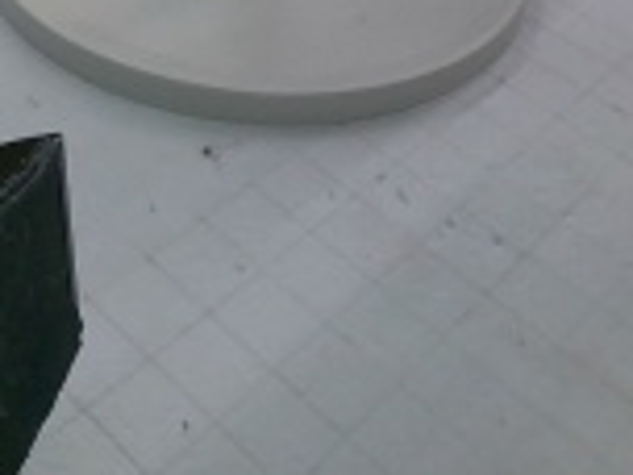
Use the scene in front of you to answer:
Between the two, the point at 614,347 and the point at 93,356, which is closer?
the point at 93,356

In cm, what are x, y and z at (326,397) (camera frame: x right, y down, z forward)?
(0.3, 3.8, 22.4)

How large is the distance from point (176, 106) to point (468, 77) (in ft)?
0.326

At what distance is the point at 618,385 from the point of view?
0.237 metres

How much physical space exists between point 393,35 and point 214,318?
4.81 inches

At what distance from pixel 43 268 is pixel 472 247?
18.4 cm

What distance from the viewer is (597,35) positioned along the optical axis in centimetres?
33.2

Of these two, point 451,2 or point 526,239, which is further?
point 451,2

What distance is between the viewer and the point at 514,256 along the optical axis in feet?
0.852

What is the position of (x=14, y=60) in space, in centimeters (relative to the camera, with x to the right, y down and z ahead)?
(-9.7, -5.7, 28.6)

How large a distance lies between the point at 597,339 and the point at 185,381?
0.109 metres

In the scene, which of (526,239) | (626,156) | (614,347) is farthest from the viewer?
(626,156)

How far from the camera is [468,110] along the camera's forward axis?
297 millimetres

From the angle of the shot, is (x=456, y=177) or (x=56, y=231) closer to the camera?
(x=56, y=231)

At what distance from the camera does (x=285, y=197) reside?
0.862 ft

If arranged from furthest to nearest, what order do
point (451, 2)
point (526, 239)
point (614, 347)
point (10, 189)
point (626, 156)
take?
1. point (451, 2)
2. point (626, 156)
3. point (526, 239)
4. point (614, 347)
5. point (10, 189)

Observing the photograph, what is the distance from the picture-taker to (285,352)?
0.230 metres

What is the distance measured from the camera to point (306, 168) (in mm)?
271

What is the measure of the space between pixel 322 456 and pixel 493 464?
40mm

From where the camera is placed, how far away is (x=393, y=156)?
0.915 ft

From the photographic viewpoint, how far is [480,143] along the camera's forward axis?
287 millimetres

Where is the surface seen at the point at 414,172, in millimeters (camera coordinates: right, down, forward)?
(30, -20, 276)
